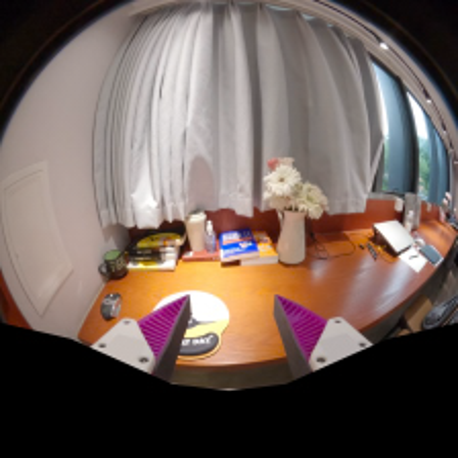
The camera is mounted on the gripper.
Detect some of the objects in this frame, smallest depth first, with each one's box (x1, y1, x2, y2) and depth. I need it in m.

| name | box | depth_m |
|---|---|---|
| mouse pad | [155, 290, 229, 360] | 0.473 |
| white flower | [292, 182, 327, 219] | 0.529 |
| white flower | [264, 164, 301, 198] | 0.534 |
| dark green mug | [98, 249, 127, 280] | 0.577 |
| white flower | [268, 196, 290, 211] | 0.577 |
| white flower vase | [276, 211, 307, 264] | 0.658 |
| white cup | [184, 213, 207, 251] | 0.693 |
| clear plastic bottle | [204, 221, 217, 254] | 0.713 |
| blue book | [219, 229, 260, 262] | 0.735 |

